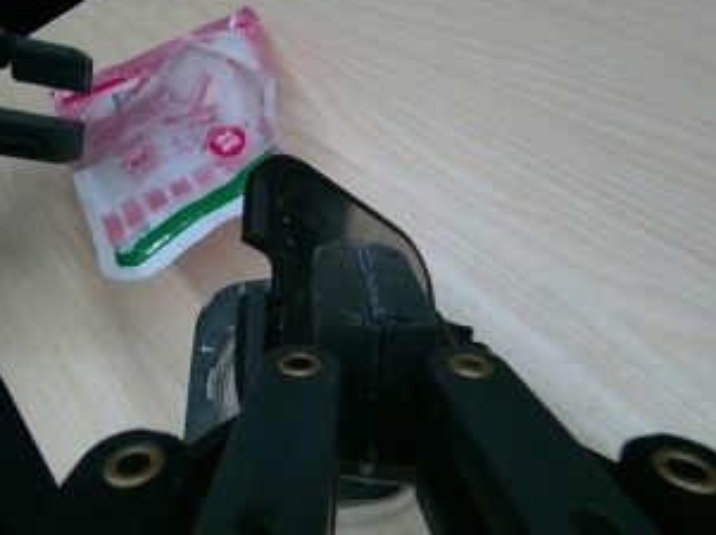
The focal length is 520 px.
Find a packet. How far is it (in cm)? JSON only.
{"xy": [177, 110], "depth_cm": 29.7}
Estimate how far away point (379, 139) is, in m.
0.32
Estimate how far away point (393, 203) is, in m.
0.29
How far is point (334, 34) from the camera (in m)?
0.38
